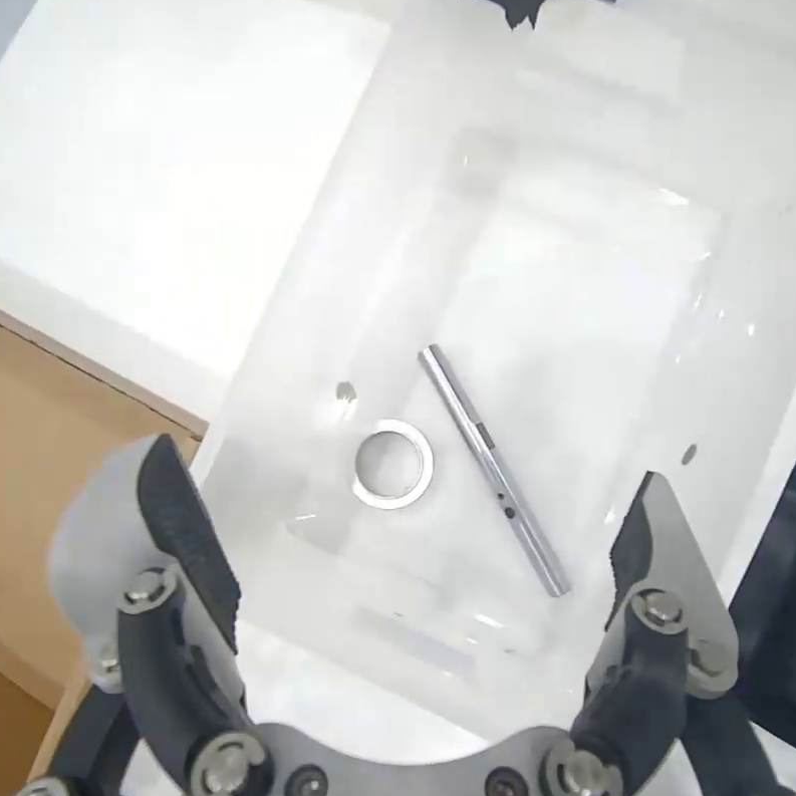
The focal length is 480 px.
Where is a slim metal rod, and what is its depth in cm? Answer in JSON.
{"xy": [495, 484], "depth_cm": 26.3}
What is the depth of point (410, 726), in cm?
26.2
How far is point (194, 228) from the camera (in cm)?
29.5
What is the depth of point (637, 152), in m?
0.271
